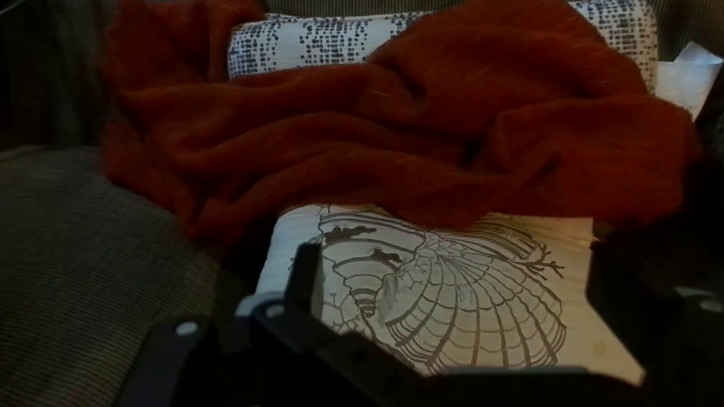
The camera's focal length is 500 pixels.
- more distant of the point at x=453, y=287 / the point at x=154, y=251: the point at x=154, y=251
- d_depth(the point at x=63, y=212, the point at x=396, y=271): 196 mm
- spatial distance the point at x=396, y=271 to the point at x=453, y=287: 58 mm
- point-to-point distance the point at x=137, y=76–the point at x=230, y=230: 276 mm
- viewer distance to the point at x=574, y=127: 581 mm
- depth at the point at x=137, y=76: 726 mm
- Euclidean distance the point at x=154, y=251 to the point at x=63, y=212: 154 mm
